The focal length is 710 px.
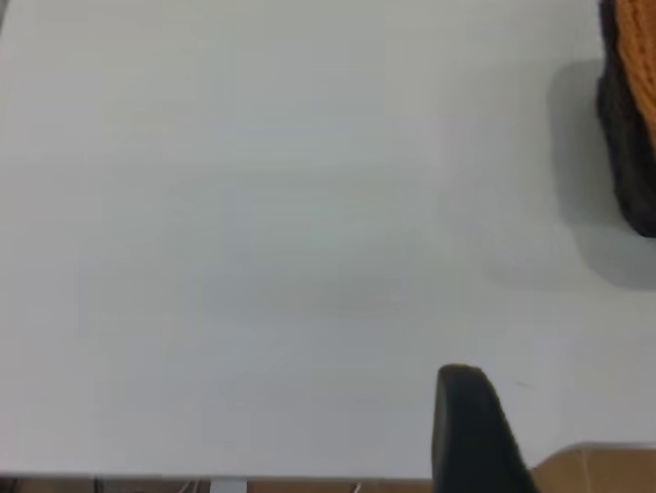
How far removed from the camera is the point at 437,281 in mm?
507

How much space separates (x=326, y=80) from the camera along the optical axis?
58.9 cm

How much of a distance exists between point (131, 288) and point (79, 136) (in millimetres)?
144

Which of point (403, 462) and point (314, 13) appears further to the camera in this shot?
point (314, 13)

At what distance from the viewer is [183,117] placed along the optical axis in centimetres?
57.4

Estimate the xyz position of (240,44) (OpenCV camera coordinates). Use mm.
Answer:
(-74, -172, 607)

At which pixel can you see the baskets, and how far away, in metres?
[640, 140], 0.465 metres

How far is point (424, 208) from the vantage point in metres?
0.53

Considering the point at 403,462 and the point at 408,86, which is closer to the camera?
the point at 403,462

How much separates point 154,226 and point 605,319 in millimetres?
328

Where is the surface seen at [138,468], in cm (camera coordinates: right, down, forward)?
(-12.0, 14.1, 45.2)

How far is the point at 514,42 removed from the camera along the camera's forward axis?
1.987 ft

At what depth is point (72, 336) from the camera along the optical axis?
1.612 ft

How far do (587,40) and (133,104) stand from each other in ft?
1.25

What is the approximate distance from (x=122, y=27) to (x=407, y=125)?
0.26 meters

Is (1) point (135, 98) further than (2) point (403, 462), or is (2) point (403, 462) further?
(1) point (135, 98)

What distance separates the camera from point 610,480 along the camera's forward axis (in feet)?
4.56

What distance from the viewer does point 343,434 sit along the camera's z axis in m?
0.46
